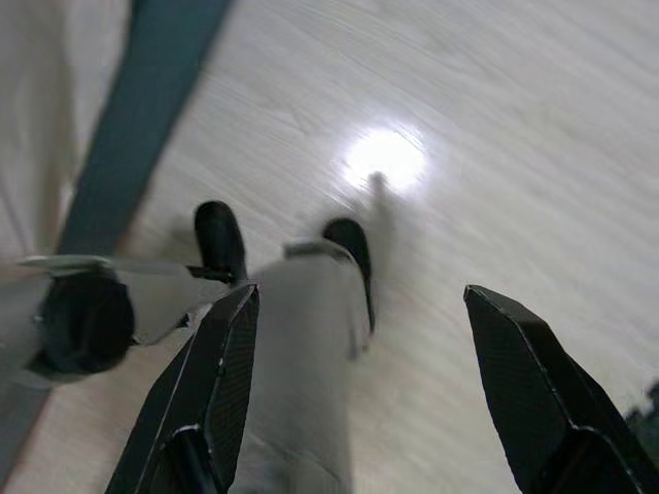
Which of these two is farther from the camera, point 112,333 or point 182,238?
point 182,238

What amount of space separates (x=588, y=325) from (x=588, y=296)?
0.045m

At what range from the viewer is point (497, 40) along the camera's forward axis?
0.588m

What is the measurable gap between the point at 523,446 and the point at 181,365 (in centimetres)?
6.7

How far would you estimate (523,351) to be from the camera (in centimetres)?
8.1

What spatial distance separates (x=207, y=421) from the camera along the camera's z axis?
6.8 cm

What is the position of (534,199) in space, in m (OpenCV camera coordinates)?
(0.311, -0.061, 0.628)

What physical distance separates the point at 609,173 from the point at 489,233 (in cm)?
18.6

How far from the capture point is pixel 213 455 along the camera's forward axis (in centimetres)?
7.1

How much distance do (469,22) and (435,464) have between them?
2.309 feet

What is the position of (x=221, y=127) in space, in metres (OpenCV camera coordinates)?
(-0.168, -0.176, 0.652)

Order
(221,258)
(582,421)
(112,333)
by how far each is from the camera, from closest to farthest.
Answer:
(582,421) < (112,333) < (221,258)

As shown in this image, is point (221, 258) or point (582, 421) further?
point (221, 258)

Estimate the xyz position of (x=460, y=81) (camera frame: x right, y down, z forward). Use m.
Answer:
(0.190, -0.228, 0.602)

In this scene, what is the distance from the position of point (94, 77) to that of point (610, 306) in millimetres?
747

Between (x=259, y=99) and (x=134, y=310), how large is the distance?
387 millimetres

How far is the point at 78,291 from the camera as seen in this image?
31.8 centimetres

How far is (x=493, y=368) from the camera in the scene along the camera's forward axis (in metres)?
0.095

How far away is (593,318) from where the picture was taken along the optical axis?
63.8cm

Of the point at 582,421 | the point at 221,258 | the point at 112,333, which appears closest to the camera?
the point at 582,421

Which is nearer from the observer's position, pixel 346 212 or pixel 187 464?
pixel 187 464

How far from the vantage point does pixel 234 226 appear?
55.6cm

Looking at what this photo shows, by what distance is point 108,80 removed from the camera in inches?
17.31
